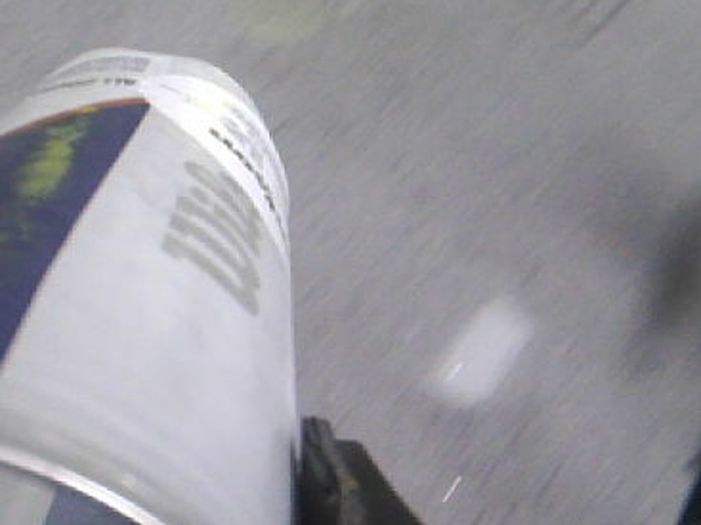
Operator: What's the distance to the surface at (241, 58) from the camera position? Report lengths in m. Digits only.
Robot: 0.455
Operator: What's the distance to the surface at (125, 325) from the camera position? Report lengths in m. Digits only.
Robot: 0.097
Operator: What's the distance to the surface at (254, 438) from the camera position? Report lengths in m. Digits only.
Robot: 0.105
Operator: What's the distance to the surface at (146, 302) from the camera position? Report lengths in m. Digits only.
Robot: 0.103
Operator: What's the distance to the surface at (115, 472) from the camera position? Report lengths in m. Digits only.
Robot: 0.081
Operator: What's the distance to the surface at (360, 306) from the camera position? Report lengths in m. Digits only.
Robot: 0.403
